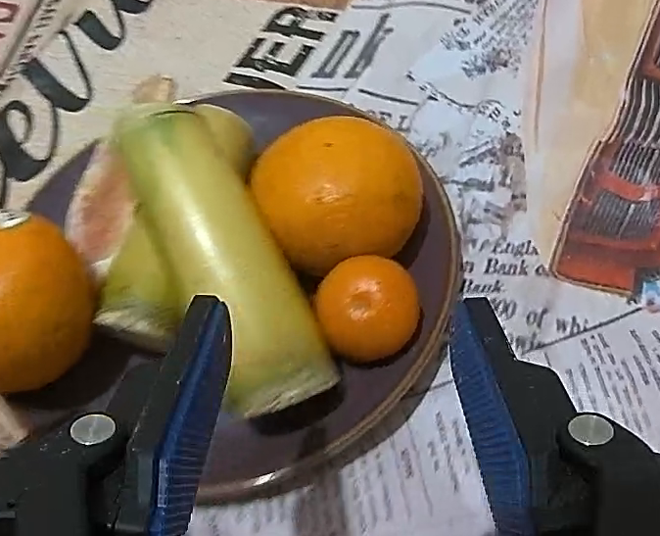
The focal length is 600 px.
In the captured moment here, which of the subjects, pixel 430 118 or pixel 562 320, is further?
pixel 430 118

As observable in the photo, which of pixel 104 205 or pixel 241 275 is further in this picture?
pixel 104 205

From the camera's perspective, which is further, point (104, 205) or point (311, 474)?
point (104, 205)

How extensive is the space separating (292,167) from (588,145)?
0.133 meters

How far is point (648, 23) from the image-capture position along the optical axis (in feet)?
0.908

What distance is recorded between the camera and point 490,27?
0.303 metres

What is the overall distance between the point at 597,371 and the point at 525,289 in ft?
0.138

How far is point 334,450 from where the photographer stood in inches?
7.04

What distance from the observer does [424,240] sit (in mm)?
225

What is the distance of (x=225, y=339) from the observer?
0.387 feet

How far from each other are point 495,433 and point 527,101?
0.212 metres

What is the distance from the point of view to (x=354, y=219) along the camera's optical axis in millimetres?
202

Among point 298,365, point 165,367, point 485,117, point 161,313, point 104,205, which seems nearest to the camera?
point 165,367

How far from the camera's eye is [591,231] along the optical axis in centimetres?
22.4

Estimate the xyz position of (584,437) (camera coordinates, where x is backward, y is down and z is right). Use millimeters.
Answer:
(-78, 25, 35)

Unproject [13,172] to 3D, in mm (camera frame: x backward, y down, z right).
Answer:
(-291, -45, -170)

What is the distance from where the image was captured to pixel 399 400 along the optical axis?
0.613ft

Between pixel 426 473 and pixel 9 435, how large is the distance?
0.525 feet

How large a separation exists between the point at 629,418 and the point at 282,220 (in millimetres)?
137

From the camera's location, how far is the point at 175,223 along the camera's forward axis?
189 millimetres

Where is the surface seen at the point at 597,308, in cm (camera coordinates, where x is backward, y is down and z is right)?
(-20.7, 1.7, 9.7)

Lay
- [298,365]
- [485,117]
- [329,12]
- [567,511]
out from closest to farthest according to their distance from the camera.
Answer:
[567,511]
[298,365]
[485,117]
[329,12]

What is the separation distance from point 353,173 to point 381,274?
0.036m
